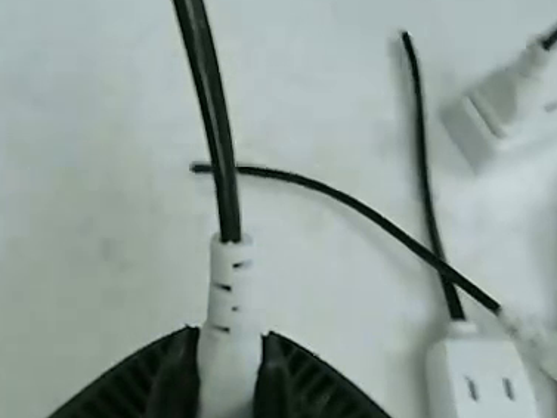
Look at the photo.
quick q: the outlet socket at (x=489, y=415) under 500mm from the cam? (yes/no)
Yes
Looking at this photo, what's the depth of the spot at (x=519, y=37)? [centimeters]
That's 33cm.
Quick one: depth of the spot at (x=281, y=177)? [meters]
Close to 0.27m.
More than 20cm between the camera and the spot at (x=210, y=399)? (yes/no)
No
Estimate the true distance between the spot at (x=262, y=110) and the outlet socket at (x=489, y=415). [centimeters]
~15cm
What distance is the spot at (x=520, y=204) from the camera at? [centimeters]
The depth is 28cm.
